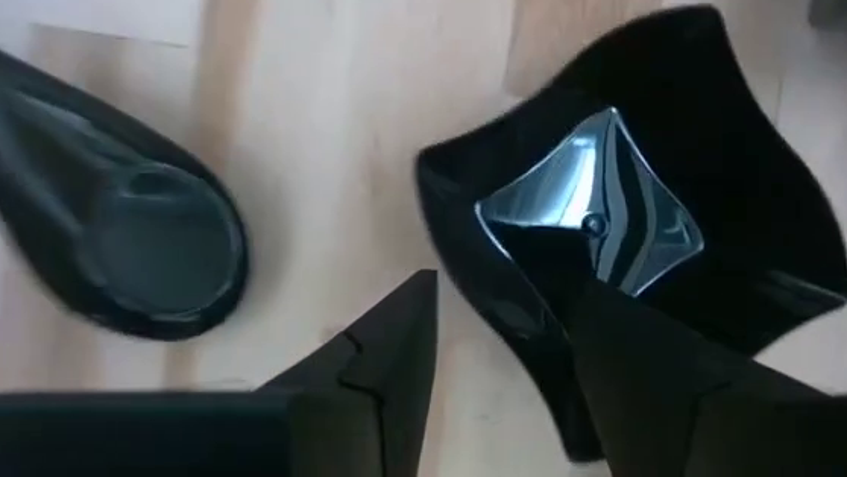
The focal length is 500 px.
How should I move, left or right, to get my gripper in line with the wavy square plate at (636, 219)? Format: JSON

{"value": "right"}

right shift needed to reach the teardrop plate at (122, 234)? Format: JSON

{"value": false}

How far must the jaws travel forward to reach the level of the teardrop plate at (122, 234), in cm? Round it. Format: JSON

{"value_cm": 2}

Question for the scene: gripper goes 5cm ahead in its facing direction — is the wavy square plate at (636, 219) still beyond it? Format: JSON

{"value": false}

